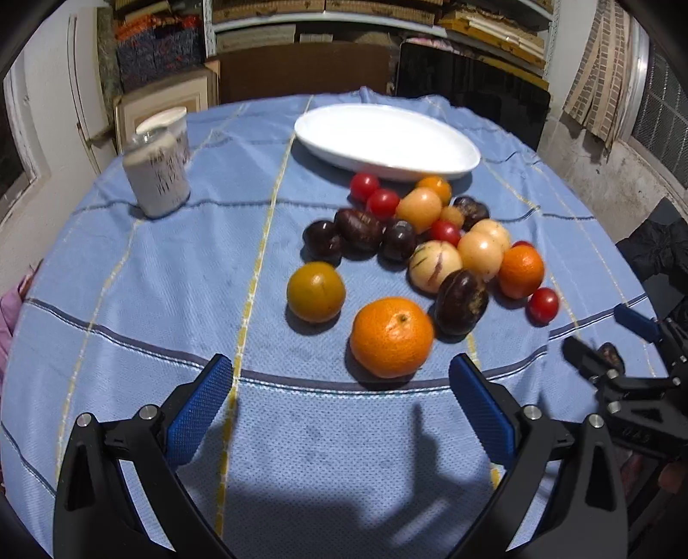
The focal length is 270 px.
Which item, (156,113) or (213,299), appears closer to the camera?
(213,299)

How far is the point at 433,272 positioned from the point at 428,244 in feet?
0.074

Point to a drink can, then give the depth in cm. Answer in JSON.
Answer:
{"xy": [157, 174], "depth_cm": 20.0}

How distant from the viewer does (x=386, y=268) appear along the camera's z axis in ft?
0.673

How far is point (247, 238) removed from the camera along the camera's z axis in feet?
0.718

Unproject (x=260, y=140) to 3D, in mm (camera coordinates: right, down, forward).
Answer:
(-121, -218, 349)

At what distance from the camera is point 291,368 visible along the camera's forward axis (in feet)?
0.505

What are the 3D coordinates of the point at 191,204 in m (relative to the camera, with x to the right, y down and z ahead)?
(-0.163, -0.088, 0.250)

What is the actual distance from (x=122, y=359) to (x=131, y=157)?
186mm

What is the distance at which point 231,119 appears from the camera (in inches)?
17.00

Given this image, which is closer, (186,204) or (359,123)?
(186,204)

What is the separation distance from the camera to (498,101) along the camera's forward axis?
1.282 metres

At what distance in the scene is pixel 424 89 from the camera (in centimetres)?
238.4

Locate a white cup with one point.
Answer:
(166, 125)

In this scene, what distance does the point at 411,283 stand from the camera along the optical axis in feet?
0.650

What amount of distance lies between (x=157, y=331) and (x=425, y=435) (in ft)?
0.635

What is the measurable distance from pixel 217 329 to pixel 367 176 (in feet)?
0.612

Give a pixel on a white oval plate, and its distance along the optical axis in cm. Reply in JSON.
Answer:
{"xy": [387, 142], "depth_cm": 34.8}

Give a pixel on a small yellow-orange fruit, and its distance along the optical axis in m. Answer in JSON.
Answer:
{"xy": [316, 293], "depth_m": 0.152}

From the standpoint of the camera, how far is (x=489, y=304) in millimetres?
189

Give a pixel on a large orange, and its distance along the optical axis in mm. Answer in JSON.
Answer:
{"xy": [391, 338], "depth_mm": 130}

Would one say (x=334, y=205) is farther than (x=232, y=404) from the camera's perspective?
Yes
